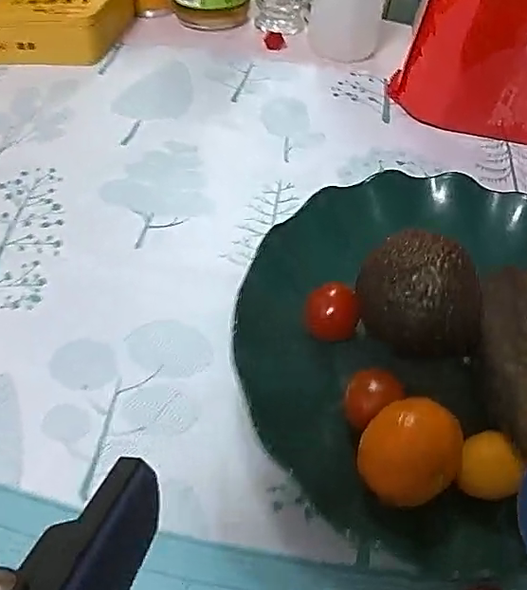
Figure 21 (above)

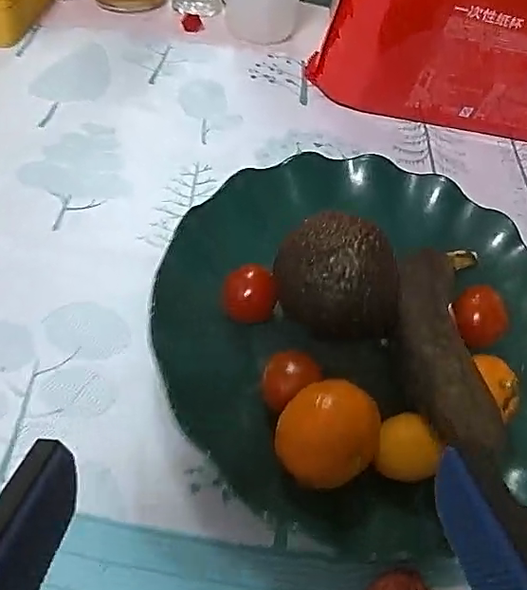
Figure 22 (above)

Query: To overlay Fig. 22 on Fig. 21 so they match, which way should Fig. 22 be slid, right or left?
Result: Right.
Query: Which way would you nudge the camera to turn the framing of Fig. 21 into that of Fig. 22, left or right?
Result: Right.
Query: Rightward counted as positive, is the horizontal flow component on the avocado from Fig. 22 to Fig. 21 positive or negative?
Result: Positive.
